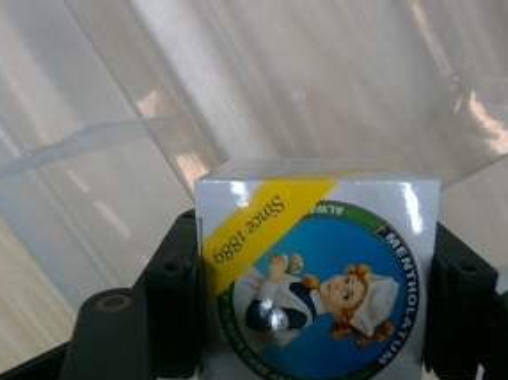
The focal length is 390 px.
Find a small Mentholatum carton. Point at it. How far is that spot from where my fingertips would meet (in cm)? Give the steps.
Where the fingertips would meet: at (299, 235), depth ≈ 11.2 cm
Small Mentholatum carton: at (318, 226), depth ≈ 7.7 cm
Forward = object depth - fingertip depth = 7.7 - 11.2 = -3.5 cm
Right of the fingertips ≈ 0.1 cm
Down from the fingertips ≈ -0.4 cm
Distance = sqrt(forward^2 + right^2 + down^2) = sqrt((-3.5)^2 + 0.1^2 + (-0.4)^2) = 3.5 cm
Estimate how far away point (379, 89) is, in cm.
17.5
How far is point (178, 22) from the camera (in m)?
0.167
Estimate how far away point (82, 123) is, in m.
0.180
